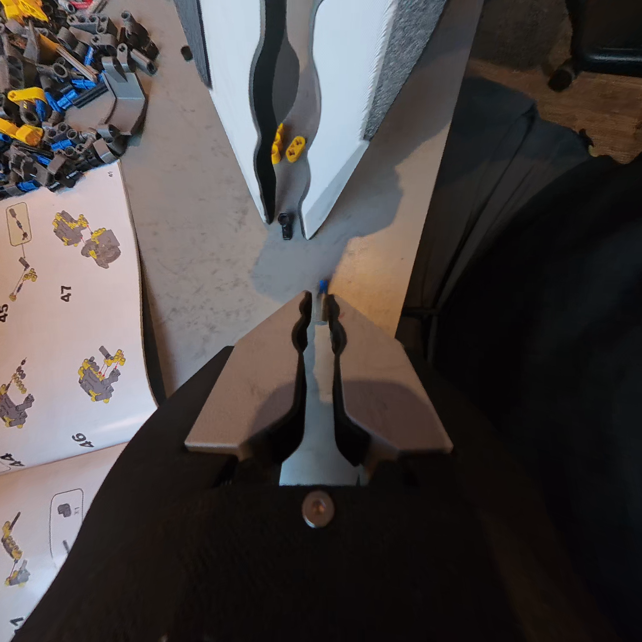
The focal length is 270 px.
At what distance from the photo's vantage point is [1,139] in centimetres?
18.9

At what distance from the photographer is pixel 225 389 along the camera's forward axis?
0.258ft

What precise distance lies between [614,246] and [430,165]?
9.9 centimetres

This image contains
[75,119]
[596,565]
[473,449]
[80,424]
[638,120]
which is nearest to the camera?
[473,449]

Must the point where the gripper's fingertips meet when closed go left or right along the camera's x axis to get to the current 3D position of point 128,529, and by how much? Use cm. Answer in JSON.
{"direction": "left", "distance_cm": 3.6}

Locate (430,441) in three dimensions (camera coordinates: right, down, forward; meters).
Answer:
(0.027, 0.029, 0.065)

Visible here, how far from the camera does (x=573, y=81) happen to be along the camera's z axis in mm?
827

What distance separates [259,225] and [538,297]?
0.549ft

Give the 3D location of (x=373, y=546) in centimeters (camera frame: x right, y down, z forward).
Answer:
(0.9, 3.8, 4.5)

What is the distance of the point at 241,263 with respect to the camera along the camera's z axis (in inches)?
6.60

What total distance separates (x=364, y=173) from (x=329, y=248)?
2.03 inches

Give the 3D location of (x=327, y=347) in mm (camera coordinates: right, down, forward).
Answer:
(4, 15, 158)

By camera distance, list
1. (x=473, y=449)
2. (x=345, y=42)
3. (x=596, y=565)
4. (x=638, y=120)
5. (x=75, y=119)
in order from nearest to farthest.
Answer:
(x=473, y=449)
(x=345, y=42)
(x=596, y=565)
(x=75, y=119)
(x=638, y=120)

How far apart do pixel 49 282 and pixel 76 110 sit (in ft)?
0.406

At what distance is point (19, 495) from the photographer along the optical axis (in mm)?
153

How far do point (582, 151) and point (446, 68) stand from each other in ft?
0.559

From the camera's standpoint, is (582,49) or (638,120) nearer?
(582,49)

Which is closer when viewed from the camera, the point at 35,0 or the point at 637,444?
the point at 637,444

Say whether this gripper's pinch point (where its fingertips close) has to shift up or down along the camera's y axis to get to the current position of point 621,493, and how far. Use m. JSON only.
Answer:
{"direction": "down", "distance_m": 0.083}

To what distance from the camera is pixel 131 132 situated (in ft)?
0.574

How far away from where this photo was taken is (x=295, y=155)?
0.546ft

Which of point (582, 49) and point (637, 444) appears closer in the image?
point (637, 444)

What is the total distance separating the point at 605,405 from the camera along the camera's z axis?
4.51 inches

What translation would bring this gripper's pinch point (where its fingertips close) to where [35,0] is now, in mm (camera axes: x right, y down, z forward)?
(-208, -219, 44)

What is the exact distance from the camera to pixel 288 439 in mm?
72

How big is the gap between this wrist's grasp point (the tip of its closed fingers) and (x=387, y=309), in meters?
0.040

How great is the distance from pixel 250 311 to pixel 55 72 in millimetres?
209
